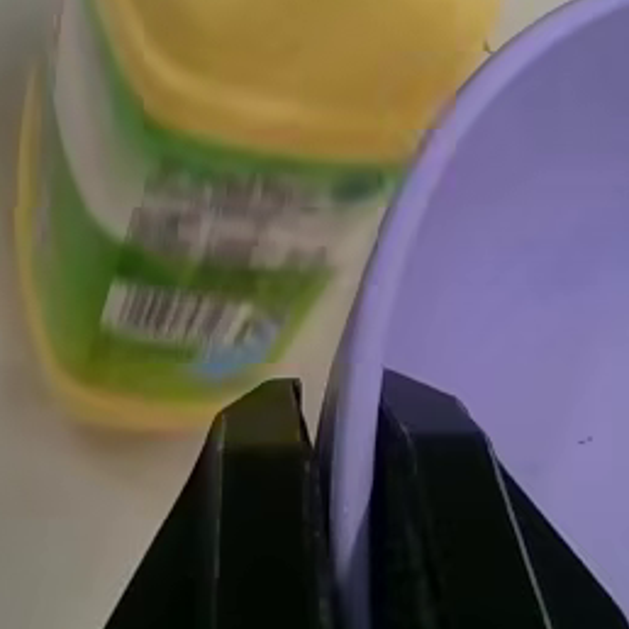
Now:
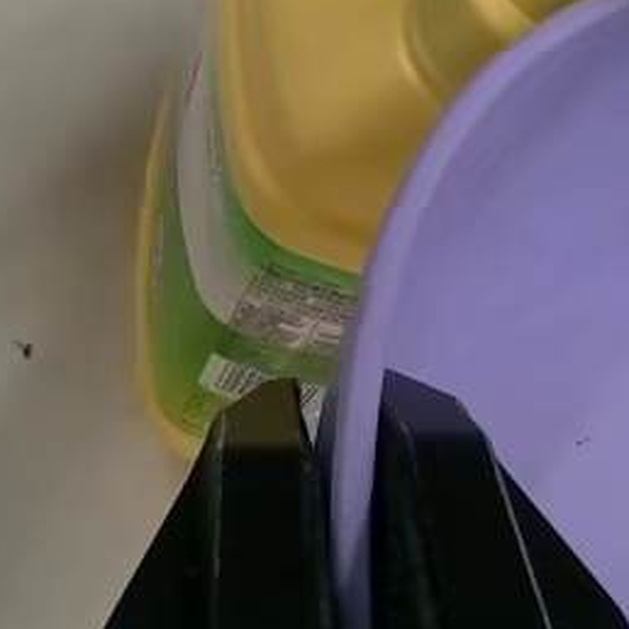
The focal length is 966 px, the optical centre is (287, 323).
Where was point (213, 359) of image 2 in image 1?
[113, 288]
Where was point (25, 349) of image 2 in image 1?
out of view
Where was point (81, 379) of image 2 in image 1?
out of view
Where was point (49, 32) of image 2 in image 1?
out of view
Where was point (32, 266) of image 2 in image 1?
out of view
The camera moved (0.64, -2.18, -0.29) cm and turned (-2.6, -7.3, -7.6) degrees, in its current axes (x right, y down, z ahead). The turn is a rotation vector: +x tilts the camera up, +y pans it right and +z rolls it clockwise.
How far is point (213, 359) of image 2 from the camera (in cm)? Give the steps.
In image 1: (113, 288)
Lens distortion: small
With the camera's turn undone = (113, 288) rotated by (2.6, 7.3, 7.6) degrees = (246, 231)
Parallax in y = 231 - 359 = -128 px
Pixels from centre = 231 - 323 = -92 px
Depth = (focal length * move down - pixels from centre * move ahead) / parallax = (966 * (-2.18) - (-92) * (-0.29)) / (-128) = (-2105.88 - 26.68) / (-128) = -2132.56 / (-128) = 16.7 cm
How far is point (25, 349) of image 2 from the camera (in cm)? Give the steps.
In image 1: out of view, so can't triangulate
Estimated depth ≈ 23.5 cm
